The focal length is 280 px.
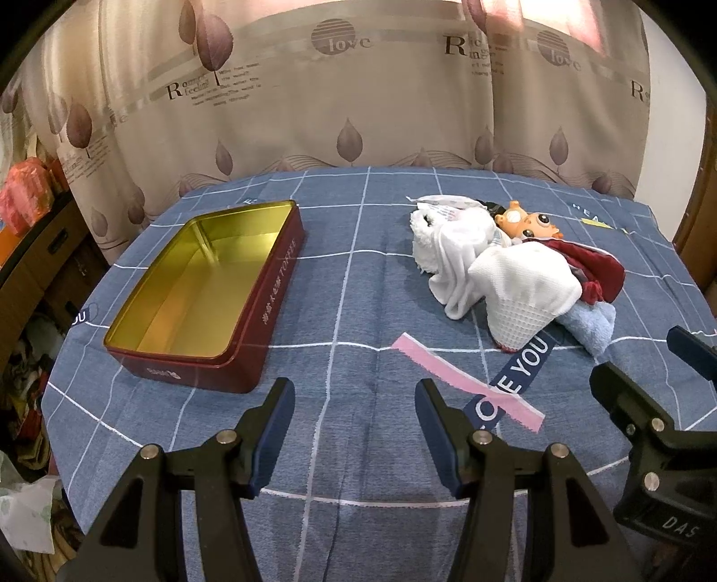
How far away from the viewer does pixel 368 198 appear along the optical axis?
0.396m

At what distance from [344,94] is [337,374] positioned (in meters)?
0.470

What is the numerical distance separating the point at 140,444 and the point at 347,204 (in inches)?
15.63

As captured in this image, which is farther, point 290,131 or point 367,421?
point 290,131

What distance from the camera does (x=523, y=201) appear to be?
14.52 inches

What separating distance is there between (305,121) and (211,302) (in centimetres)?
38.6

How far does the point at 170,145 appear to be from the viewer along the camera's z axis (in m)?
0.448

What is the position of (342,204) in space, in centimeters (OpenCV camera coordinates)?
(-1.7, -15.5, 39.1)

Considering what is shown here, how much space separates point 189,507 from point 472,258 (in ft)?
0.930

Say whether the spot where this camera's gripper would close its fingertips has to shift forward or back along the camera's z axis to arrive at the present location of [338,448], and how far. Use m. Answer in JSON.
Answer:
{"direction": "forward", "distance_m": 0.030}

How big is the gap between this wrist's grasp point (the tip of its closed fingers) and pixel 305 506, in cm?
9.1

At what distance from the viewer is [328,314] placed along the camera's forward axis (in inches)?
9.71

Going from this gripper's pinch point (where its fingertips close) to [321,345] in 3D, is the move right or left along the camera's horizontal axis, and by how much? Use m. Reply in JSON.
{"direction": "left", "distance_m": 0.026}

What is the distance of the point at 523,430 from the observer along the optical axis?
0.152m

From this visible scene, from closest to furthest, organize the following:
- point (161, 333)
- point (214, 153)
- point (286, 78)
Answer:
point (161, 333) < point (286, 78) < point (214, 153)

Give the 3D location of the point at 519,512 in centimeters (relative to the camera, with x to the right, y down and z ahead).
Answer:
(10.4, 12.8, 11.4)

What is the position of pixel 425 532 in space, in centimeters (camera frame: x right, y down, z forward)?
(4.2, 13.0, 11.7)

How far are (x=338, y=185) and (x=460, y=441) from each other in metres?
0.448

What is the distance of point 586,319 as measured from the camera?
174 mm

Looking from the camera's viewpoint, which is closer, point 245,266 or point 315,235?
point 245,266

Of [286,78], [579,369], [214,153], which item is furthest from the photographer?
[214,153]

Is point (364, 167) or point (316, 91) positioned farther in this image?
point (364, 167)

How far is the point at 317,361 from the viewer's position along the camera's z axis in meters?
0.213

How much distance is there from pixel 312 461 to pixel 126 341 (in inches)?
9.40

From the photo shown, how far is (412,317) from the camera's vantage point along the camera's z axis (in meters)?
0.236

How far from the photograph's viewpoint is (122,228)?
1.828ft

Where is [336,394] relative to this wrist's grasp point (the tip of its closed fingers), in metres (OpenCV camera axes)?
(-0.012, 0.027, 0.060)
